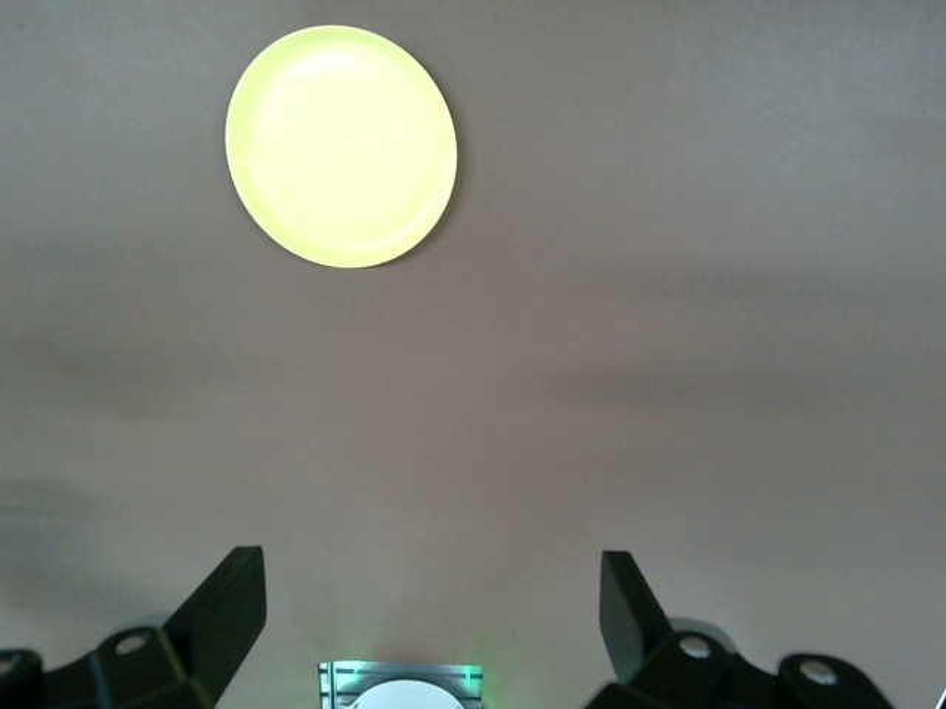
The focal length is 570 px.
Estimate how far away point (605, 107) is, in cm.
46.6
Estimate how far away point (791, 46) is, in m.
0.452
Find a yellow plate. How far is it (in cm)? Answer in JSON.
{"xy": [342, 145], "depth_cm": 47.0}
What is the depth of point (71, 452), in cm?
57.5
